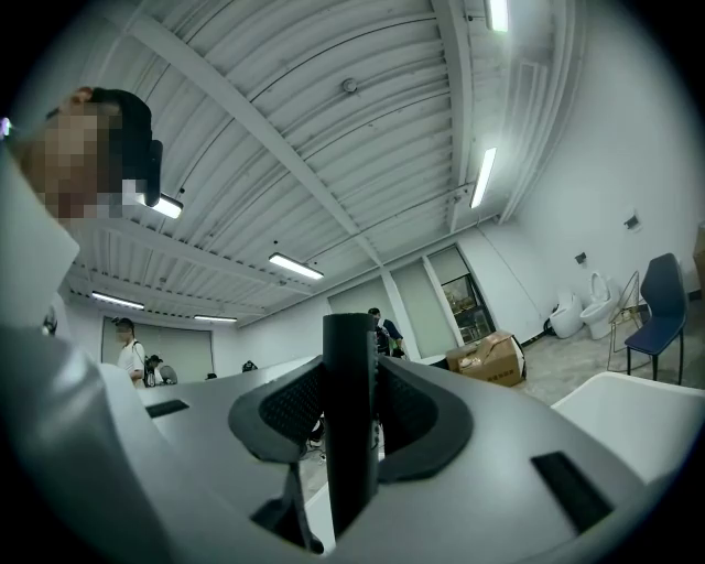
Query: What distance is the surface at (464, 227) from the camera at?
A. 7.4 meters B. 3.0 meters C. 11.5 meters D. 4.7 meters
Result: B
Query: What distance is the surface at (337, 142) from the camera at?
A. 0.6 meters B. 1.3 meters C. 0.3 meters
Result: B
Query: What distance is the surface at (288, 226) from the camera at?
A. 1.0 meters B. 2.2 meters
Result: B
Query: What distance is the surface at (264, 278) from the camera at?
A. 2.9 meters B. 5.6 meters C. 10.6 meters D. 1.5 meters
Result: A
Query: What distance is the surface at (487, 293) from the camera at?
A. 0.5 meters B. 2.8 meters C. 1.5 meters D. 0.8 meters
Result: B
